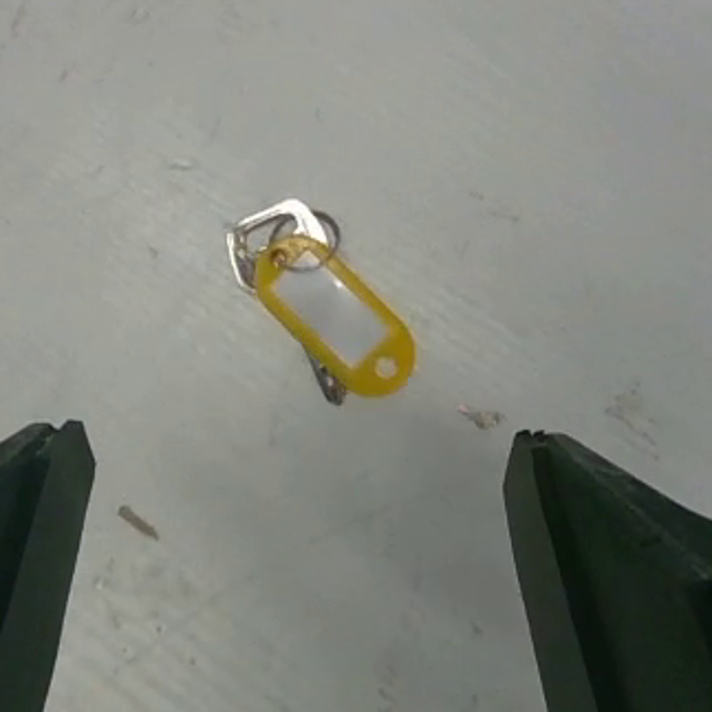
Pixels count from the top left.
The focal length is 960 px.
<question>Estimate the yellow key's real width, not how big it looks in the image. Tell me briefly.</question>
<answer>It's about 0.023 metres across.</answer>
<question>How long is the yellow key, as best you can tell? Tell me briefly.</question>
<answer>Probably 0.050 metres.</answer>
